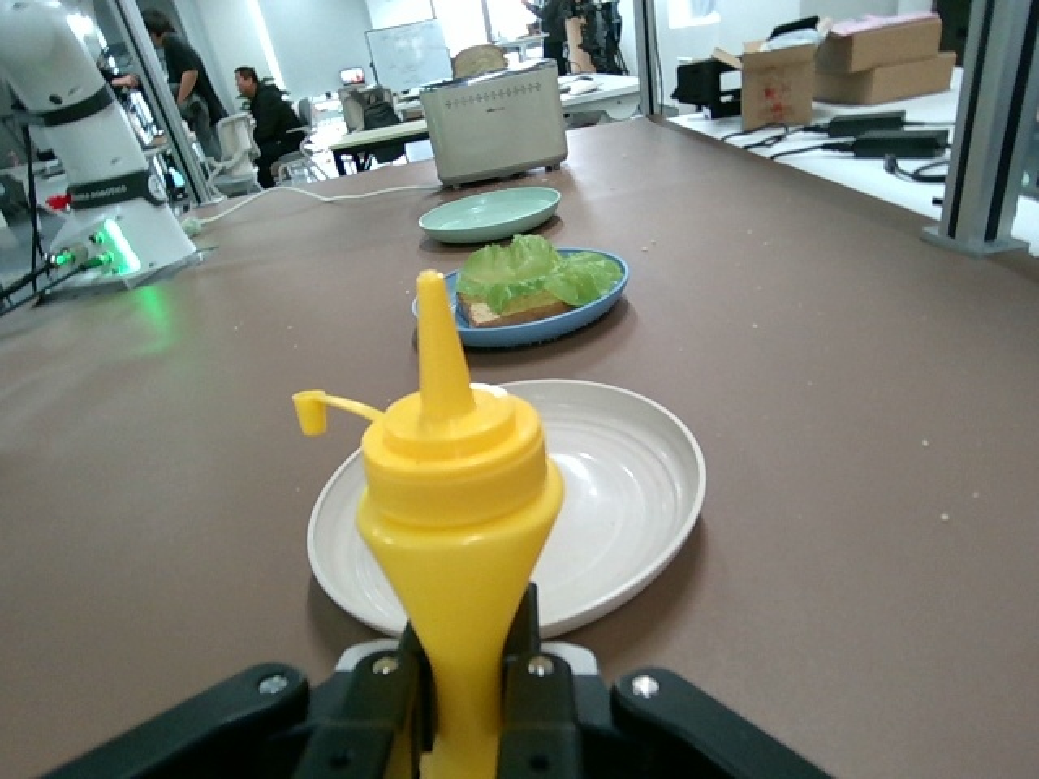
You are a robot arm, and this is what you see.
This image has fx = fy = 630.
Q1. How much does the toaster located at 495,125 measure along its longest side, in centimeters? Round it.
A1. 25 cm.

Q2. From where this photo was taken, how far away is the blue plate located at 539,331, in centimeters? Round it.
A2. 49 cm.

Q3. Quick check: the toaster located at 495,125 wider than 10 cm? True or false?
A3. True.

